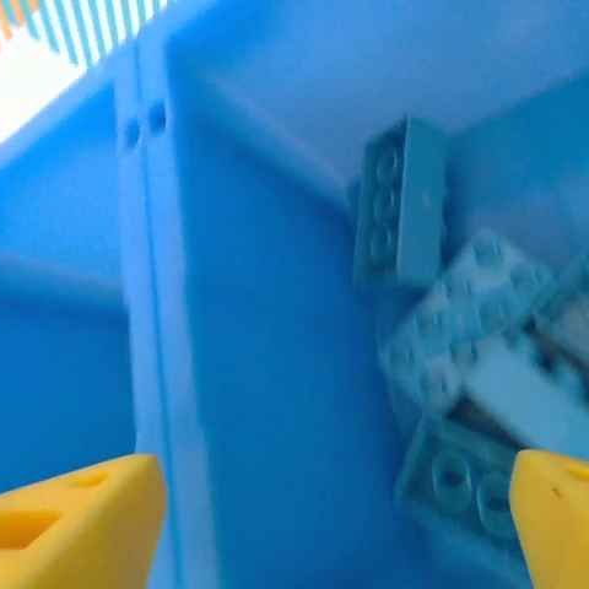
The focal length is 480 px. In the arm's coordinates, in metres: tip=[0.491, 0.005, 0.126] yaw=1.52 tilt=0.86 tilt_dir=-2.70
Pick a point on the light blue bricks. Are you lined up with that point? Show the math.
Light blue bricks: at (469, 331)
Going straight down, the gripper lands at: (454, 457)
Gap right in the picture: about 0.009 m
Gap up in the picture: about 0.042 m
Picture right, in the arm's axes = (cos(yaw), sin(yaw)) = (cos(1.52), sin(1.52)) = (0.051, 0.999)
Picture up, in the arm's axes = (-sin(yaw), cos(yaw)) = (-0.999, 0.051)
Move = gap right * picture right + gap up * picture up = 0.009 * (0.051, 0.999) + 0.042 * (-0.999, 0.051) = (-0.041, 0.011) m
Goal = tip + move = (0.491, 0.005) + (-0.041, 0.011) = (0.450, 0.016) m
Distance to move = sqrt((-0.041)^2 + 0.011^2) = 0.042 m
Lined up (within 0.02 m)? 0.042 >= 0.02, so no
